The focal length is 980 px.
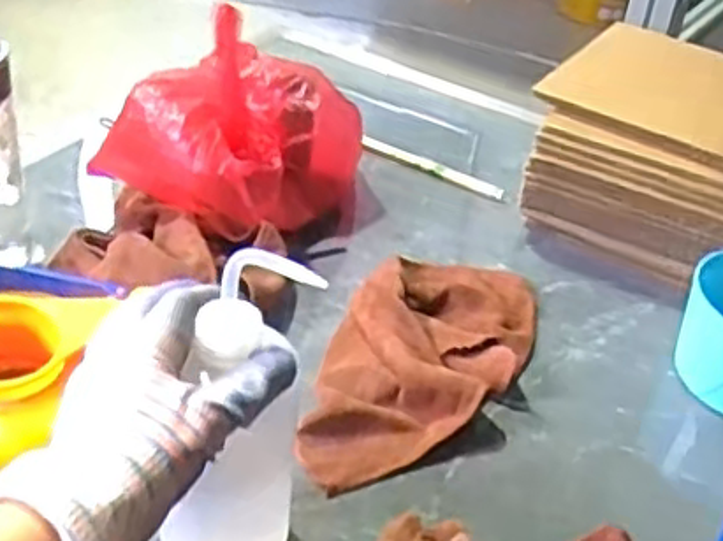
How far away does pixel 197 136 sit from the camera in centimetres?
70.7

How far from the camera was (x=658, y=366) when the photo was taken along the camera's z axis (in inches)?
28.41

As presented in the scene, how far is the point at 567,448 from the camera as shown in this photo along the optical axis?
63.7cm

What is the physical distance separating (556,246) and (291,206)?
0.759 feet

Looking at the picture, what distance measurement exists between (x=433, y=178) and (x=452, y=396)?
0.320 metres

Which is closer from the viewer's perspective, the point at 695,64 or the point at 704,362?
the point at 704,362

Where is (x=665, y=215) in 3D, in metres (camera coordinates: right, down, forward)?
(0.235, -0.043, 0.762)

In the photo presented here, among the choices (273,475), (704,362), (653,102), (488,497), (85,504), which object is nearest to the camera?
(85,504)

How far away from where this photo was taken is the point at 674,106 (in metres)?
0.788

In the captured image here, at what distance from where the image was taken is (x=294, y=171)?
0.809m

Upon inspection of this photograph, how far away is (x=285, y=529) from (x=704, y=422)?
0.331 m

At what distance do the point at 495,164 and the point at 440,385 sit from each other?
472 mm

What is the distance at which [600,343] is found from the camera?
727mm

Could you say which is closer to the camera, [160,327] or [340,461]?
[160,327]

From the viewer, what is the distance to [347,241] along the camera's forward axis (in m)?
0.809

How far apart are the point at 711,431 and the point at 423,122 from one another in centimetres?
48.7

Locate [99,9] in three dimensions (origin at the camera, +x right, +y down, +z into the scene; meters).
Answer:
(-0.589, -0.587, 2.193)

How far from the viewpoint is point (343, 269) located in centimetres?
77.4

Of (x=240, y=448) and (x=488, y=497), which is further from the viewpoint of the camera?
(x=488, y=497)

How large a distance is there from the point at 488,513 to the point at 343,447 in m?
0.097

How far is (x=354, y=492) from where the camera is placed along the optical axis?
23.25 inches

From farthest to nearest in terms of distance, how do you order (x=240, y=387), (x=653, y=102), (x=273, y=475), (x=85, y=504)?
(x=653, y=102), (x=273, y=475), (x=240, y=387), (x=85, y=504)

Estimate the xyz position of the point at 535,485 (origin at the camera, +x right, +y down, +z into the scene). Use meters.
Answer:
(0.108, 0.134, 0.612)
